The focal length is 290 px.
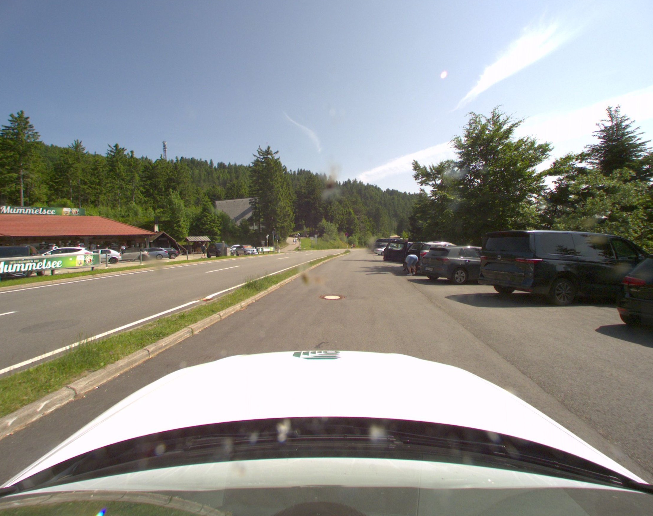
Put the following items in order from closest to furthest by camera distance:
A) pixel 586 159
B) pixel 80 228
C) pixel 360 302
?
pixel 360 302 → pixel 586 159 → pixel 80 228

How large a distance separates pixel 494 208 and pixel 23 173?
77102 millimetres

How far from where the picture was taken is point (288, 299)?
7954 millimetres

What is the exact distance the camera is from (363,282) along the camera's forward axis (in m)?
11.1

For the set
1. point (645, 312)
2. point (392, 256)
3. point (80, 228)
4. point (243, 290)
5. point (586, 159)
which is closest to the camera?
point (645, 312)

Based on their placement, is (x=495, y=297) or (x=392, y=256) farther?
(x=392, y=256)

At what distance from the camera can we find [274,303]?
7.34 meters

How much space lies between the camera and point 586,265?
25.0 feet

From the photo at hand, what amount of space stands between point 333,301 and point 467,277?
6.14 metres

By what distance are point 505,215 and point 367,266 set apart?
8505 millimetres

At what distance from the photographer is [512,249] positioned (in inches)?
315

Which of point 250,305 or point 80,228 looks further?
point 80,228

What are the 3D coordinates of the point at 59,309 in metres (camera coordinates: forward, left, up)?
(6.31, 6.08, -1.16)

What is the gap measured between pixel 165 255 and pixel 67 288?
25719 mm

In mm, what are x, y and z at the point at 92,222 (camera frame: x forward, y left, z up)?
(38186, 32603, 4894)

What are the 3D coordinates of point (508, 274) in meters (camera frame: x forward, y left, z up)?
(7.90, -4.76, -0.41)

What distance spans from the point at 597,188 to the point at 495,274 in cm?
1371

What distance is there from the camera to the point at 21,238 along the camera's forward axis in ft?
103

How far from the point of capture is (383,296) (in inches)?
330

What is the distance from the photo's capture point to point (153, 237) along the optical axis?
43217 millimetres

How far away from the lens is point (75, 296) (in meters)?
7.83

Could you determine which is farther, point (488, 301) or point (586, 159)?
point (586, 159)

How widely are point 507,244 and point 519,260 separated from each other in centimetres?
52
